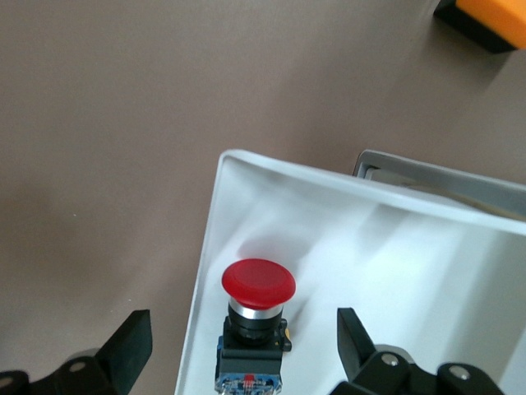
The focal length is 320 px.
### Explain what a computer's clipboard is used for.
It temporarily holds copied or cut data so that it can be pasted elsewhere.

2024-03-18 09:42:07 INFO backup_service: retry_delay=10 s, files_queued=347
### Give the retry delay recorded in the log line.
10 s

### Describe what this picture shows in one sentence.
A red mushroom-shaped push button with a black body sits in a white tray on a brownish surface, with black gripper fingers at the bottom and part of an orange and black object in the top corner.

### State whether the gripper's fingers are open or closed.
Open

### What is the Euclidean distance from the gripper fingertips to the red button at (x=259, y=282) (centimeters)? A rough figure will do.
Around 2 cm, I'd say.

